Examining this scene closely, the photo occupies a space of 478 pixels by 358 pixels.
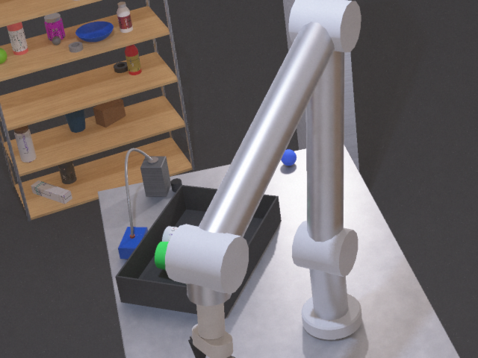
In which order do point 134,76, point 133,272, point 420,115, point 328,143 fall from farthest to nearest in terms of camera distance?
point 420,115 > point 134,76 > point 133,272 > point 328,143

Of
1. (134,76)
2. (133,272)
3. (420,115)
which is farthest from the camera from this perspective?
(420,115)

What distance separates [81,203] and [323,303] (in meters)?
2.321

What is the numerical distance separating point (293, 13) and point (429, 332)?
0.750 meters

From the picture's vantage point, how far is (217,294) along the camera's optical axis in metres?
1.938

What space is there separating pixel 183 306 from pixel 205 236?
27.43 inches

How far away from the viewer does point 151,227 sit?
2.761 metres

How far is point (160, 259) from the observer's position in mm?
2674

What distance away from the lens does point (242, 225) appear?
1.961 metres

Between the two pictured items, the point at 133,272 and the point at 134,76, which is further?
the point at 134,76

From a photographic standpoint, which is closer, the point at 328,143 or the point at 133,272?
the point at 328,143

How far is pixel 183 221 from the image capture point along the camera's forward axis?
9.494 feet

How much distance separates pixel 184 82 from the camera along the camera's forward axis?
538.0 centimetres

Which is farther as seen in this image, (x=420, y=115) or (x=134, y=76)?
(x=420, y=115)

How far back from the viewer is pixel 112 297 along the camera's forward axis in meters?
4.081

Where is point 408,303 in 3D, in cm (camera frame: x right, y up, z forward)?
(37.2, -27.4, 252.9)

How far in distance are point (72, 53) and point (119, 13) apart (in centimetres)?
23.9

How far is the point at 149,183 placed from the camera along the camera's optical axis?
298.5cm

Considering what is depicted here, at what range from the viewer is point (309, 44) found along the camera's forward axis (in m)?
2.136

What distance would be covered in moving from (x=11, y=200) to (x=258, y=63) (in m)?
1.418

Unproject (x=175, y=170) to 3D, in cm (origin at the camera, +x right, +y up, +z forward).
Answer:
(-26.1, 3.5, 472.2)

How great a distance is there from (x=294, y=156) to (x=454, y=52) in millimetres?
2482

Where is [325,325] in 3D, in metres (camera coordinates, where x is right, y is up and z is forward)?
(0.183, -0.311, 2.448)
